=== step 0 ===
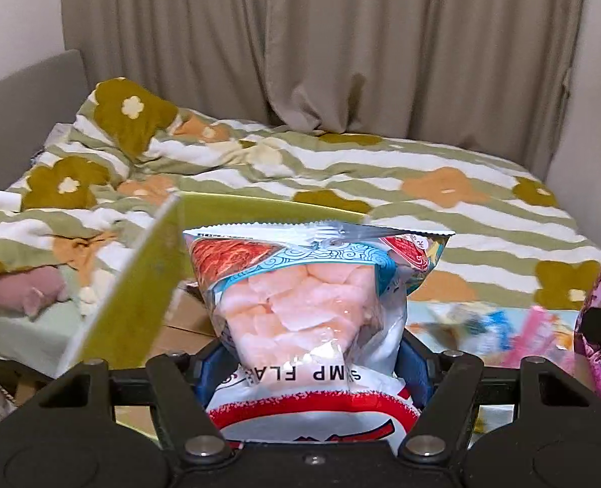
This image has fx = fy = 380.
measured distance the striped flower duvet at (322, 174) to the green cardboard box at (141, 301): 33.9 in.
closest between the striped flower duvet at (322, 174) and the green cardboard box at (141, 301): The green cardboard box.
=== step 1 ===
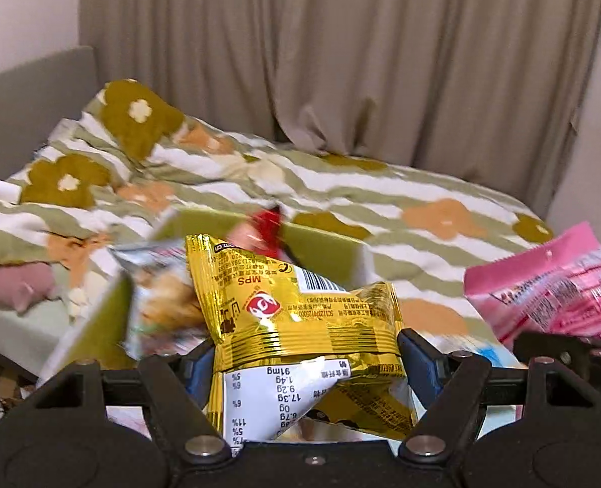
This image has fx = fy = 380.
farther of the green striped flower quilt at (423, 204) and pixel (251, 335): The green striped flower quilt at (423, 204).
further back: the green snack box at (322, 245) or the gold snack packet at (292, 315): The green snack box.
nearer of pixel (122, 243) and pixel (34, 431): Pixel (34, 431).
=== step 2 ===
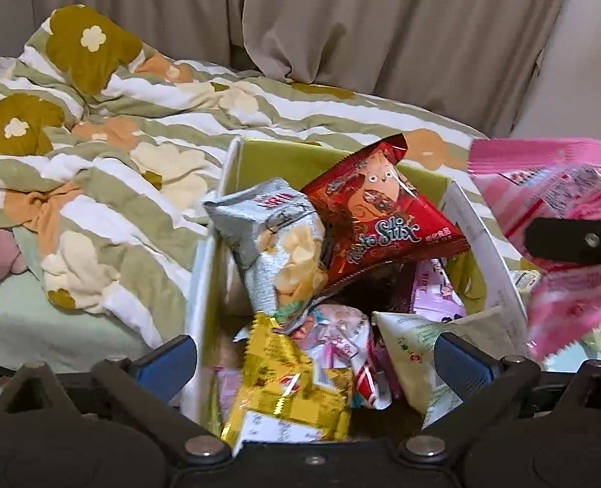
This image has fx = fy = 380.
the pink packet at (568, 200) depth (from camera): 5.3 in.
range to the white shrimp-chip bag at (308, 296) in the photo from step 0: 4.4 in.
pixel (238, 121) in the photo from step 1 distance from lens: 60.3 in.
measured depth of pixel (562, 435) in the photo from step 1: 2.0 in.
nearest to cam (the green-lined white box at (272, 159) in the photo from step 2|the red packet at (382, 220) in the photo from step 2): The red packet.
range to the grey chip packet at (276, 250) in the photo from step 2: 9.7 in.
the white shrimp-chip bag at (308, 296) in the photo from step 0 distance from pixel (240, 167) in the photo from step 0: 42.1 in.
